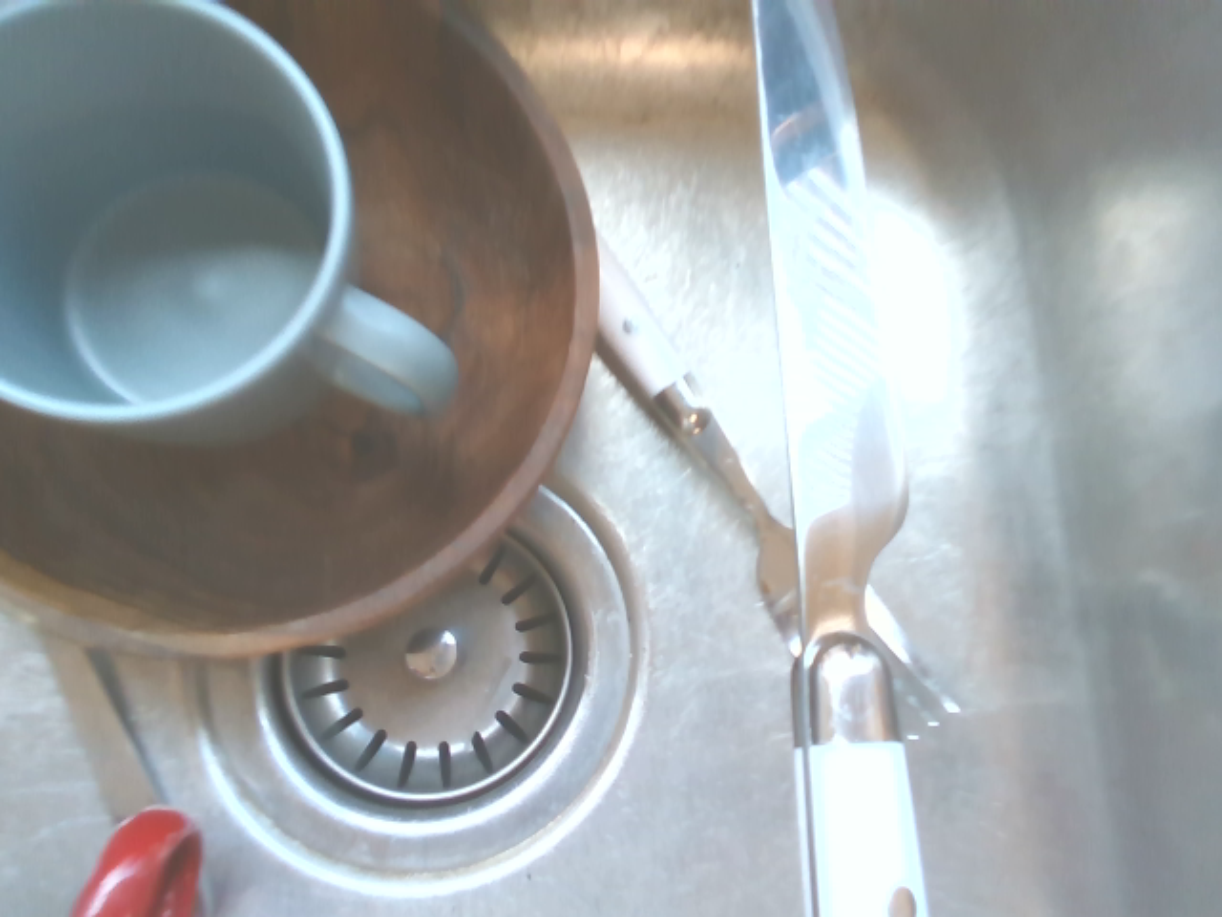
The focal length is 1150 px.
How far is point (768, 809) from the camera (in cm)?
30.7
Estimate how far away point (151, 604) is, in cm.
26.8
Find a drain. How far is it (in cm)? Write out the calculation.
Position in the image: (422, 711)
Edges: (314, 760), (567, 626)
Size in pixels = √((567 − 314)² + (760 − 626)²) = 286 px
Actual size ≈ 7.5 cm
Depth = focal length × actual size ÷ size in pixels = 1150 × 7.5 ÷ 286 = 30.2 cm
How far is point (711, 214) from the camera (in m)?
0.333
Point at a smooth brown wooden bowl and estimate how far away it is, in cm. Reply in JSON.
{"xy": [298, 535], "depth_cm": 29.5}
